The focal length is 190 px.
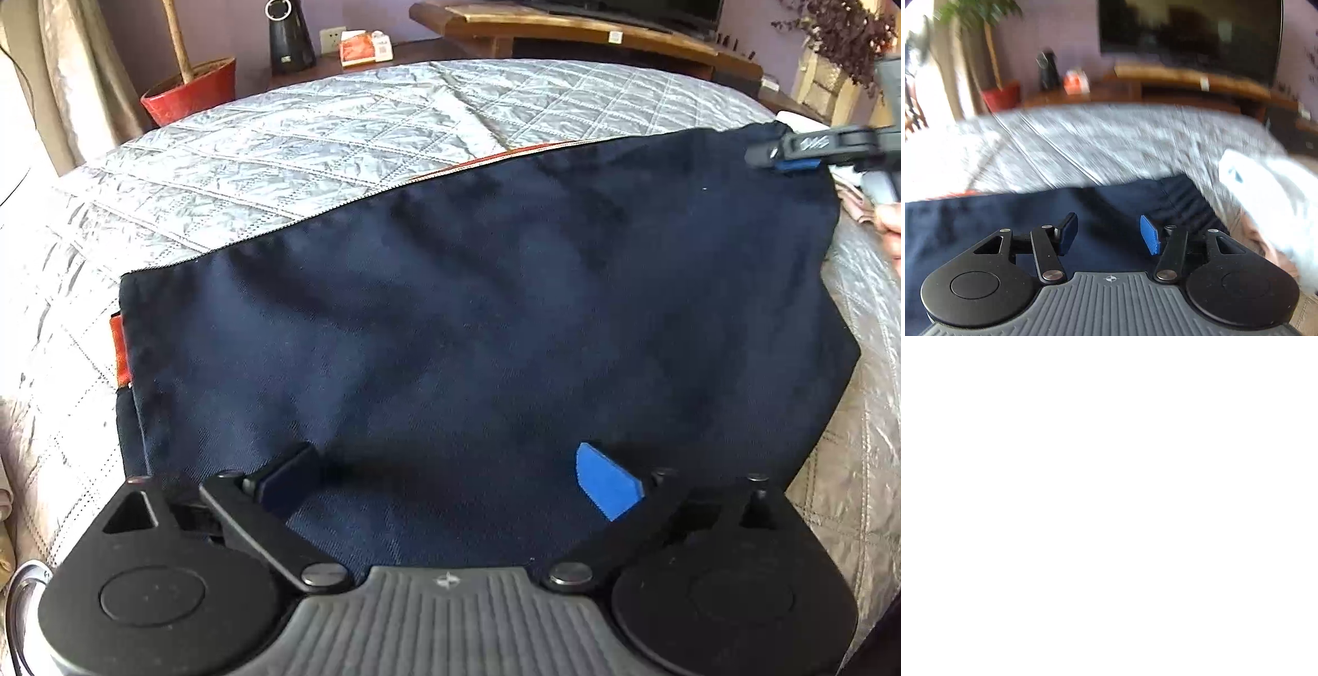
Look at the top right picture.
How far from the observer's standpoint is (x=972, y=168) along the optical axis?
0.928 ft

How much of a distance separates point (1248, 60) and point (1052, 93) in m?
1.062

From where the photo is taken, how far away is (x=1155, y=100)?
0.749 m

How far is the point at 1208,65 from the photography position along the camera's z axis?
2.379 ft

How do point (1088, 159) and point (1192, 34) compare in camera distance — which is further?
point (1192, 34)

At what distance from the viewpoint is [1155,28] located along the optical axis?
66.0 centimetres

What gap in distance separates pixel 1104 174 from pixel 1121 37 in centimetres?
75.4

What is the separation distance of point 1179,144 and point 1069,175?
0.635 feet

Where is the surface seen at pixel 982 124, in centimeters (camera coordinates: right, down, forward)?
(-34.6, -12.7, 42.2)

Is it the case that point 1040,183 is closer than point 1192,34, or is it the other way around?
point 1040,183

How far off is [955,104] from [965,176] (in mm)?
935

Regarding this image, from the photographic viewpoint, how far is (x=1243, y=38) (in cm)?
58.1

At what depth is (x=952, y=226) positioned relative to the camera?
0.183 metres

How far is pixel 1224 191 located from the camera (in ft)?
0.770

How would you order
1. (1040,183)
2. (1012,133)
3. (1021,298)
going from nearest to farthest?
(1021,298), (1040,183), (1012,133)

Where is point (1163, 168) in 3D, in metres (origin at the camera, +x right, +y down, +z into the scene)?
(0.076, -0.005, 0.274)

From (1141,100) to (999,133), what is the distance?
58.7cm

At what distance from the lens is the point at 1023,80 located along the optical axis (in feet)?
3.353

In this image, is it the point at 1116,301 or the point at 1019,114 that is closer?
the point at 1116,301

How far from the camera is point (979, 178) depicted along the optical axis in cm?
26.3

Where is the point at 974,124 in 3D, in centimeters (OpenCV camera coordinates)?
(-38.9, -13.7, 43.4)

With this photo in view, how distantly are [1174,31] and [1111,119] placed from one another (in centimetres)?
64.8

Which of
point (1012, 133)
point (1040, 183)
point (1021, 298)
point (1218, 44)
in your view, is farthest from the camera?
point (1218, 44)
